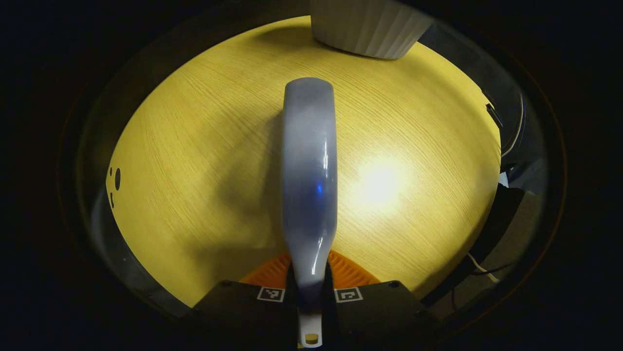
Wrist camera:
The distance between the camera and the spot at pixel (x=368, y=233) comes out to 153 mm.
Of the spot at pixel (x=412, y=79) and the broom at (x=309, y=180), the one sitting further away is the spot at pixel (x=412, y=79).
Measured from the camera, the spot at pixel (x=189, y=117) is 146 mm away.
The spot at pixel (x=301, y=193) appears at a camera distance of 91 mm.
From the lens, the spot at pixel (x=353, y=84) is about 157 mm away.
